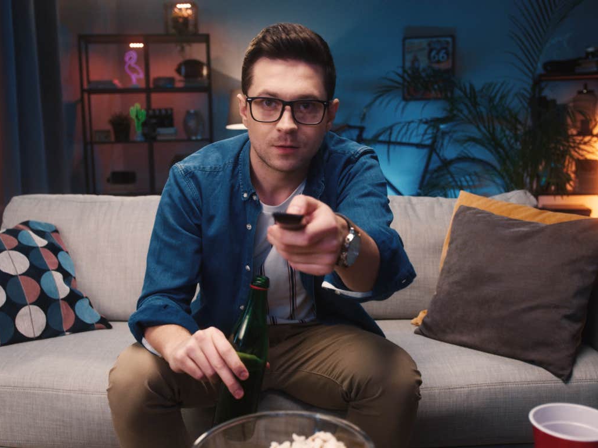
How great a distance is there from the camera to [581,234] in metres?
1.59

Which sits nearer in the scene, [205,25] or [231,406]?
[231,406]

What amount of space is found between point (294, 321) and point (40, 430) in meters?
0.67

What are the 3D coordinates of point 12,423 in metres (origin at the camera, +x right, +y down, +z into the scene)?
(-0.69, 0.48, 1.47)

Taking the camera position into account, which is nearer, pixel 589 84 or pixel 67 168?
pixel 67 168

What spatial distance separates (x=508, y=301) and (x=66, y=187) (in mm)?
3213

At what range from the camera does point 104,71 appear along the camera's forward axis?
481 cm

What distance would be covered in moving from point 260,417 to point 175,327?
2.02ft

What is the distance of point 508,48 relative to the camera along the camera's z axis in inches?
193

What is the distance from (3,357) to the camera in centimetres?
157

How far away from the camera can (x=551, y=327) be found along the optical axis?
5.00 ft

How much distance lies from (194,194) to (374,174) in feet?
1.32

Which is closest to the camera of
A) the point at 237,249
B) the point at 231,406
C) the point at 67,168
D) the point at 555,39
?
the point at 231,406

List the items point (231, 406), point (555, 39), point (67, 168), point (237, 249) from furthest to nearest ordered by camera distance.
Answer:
point (555, 39) → point (67, 168) → point (237, 249) → point (231, 406)

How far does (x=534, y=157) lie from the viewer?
326cm

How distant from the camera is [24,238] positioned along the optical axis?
1842mm

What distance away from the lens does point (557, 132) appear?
10.8ft

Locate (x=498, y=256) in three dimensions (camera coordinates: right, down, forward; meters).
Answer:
(0.53, 0.09, 1.64)

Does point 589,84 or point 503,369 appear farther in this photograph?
point 589,84

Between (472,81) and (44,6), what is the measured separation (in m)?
3.22

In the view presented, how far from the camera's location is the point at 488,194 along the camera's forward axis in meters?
5.06

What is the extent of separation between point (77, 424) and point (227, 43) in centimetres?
406

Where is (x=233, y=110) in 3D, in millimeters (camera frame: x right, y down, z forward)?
(-457, -795, 4273)
